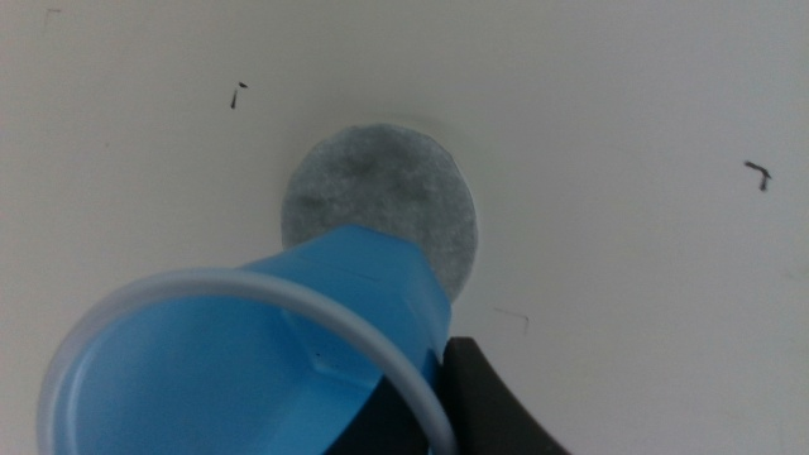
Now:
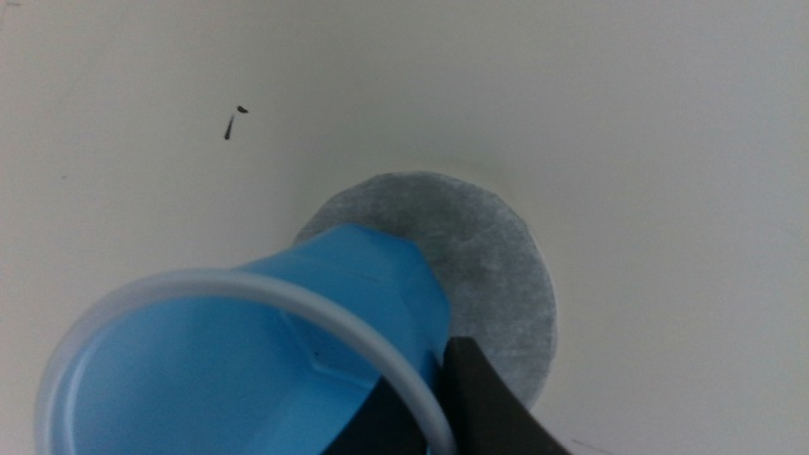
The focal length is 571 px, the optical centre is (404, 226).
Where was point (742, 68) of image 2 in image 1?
[589, 41]
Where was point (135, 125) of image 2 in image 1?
[160, 101]
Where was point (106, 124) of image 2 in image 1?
[137, 101]
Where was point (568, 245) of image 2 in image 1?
[481, 168]
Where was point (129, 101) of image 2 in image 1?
[154, 83]
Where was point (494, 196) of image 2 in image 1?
[430, 137]
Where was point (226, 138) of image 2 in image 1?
[232, 107]
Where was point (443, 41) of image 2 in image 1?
[389, 29]
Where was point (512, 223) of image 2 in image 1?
[442, 155]
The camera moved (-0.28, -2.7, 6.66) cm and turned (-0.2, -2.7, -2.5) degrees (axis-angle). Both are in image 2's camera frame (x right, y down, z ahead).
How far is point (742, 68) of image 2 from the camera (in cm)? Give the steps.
In image 1: (589, 41)
Lens distortion: small
Corrected for the turn = (589, 41) rotated by (0.2, 2.7, 2.5) degrees = (628, 45)
Shift in x = 628 - 742 = -114 px
Pixels from centre = 628 - 404 = 224 px
Depth = (focal length · move right - pixels from centre · move ahead) / shift = (571 · (-0.28) - 224 · 6.66) / (-114) = (-159.88 - 1491.84) / (-114) = -1651.72 / (-114) = 14.5 cm
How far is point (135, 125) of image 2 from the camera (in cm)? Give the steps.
In image 1: (160, 101)
Lens distortion: small
Corrected for the turn = (160, 101) rotated by (0.2, 2.7, 2.5) degrees = (197, 91)
Shift in x = 197 - 135 = 62 px
Pixels from centre = 197 - 404 = -207 px
Depth = (focal length · move right - pixels from centre · move ahead) / shift = (571 · (-0.28) - (-207) · 6.66) / 62 = (-159.88 - (-1378.62)) / 62 = 1218.74 / 62 = 19.7 cm
